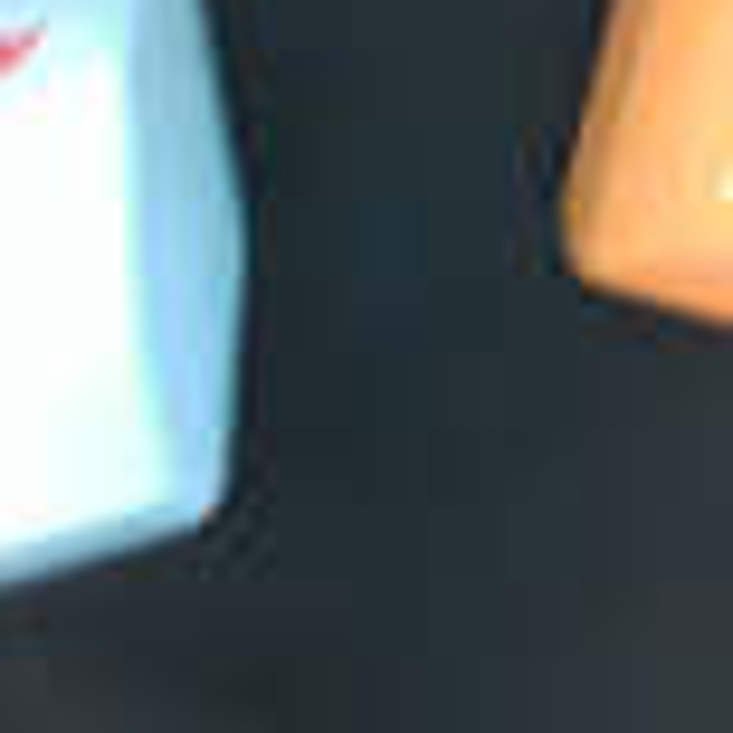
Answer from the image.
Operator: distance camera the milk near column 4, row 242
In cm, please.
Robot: 14.1 centimetres
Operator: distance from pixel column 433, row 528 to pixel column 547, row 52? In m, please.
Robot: 0.079 metres
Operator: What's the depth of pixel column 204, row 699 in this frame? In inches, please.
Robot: 10.2 inches
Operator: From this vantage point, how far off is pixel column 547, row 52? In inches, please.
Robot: 7.9 inches
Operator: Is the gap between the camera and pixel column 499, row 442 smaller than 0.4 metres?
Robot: yes
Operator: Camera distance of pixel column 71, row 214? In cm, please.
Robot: 14.0 centimetres
